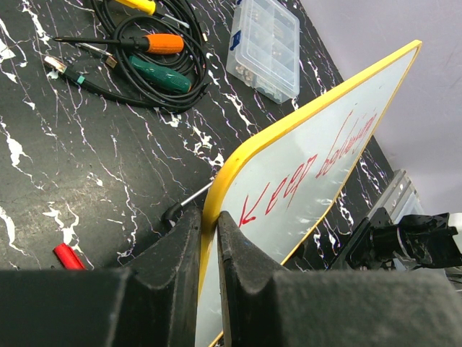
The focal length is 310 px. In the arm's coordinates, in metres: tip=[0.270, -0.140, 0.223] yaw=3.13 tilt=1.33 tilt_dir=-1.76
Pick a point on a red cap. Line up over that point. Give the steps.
Red cap: at (68, 256)
Spot straight below the gripper: (208, 213)
Gap right in the image: about -0.018 m
Gap up in the image: about 0.003 m
Image right, in the arm's axes = (cos(yaw), sin(yaw)) = (cos(3.13), sin(3.13)) = (-1.000, 0.012)
Image up, in the arm's axes = (-sin(yaw), cos(yaw)) = (-0.012, -1.000)
Move = gap right * image right + gap up * image up = -0.018 * (-1.000, 0.012) + 0.003 * (-0.012, -1.000) = (0.018, -0.003) m
Target = tip + move = (0.270, -0.140) + (0.018, -0.003) = (0.288, -0.143) m
Distance to move = sqrt(0.018^2 + (-0.003)^2) = 0.018 m
Lined up before moving (within 0.02 m)? 0.018 < 0.02, so yes
